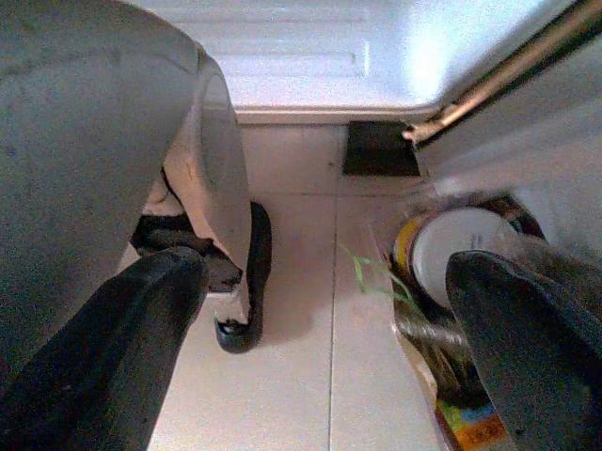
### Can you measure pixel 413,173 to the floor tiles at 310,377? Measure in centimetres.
32.4 cm

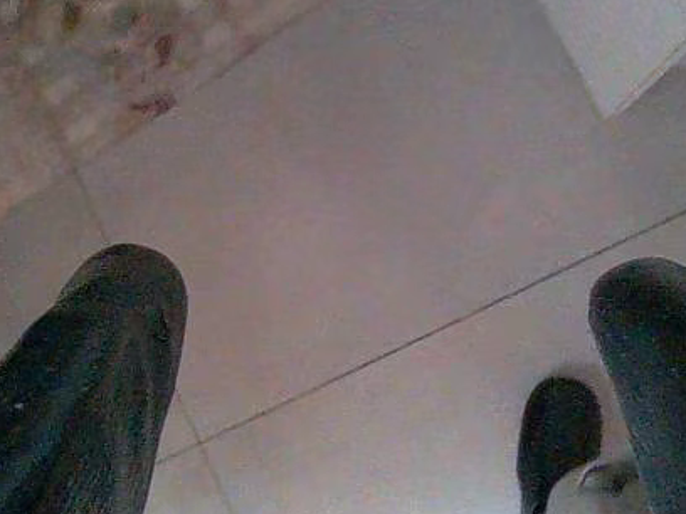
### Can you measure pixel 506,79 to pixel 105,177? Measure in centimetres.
43.8 cm

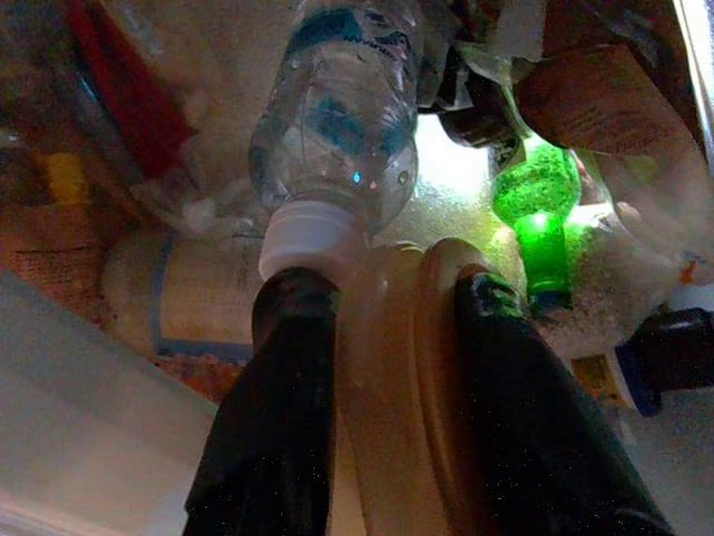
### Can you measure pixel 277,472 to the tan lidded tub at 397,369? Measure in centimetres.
2.4 cm

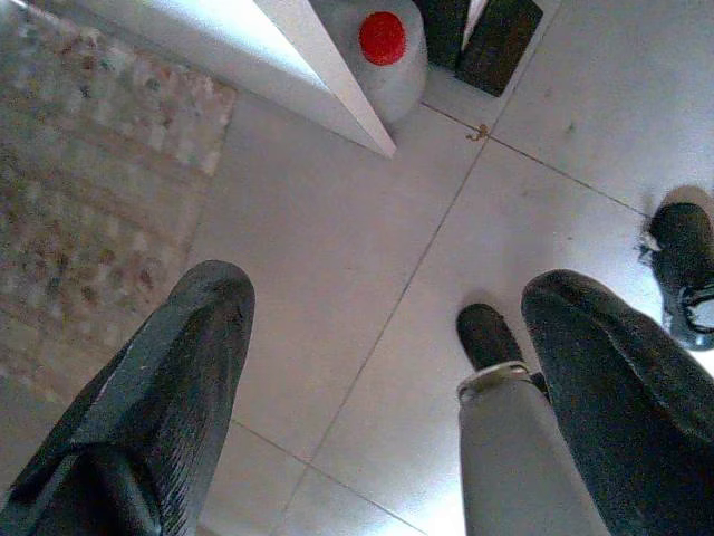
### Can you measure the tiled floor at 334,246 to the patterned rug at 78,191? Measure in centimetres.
47.4 cm

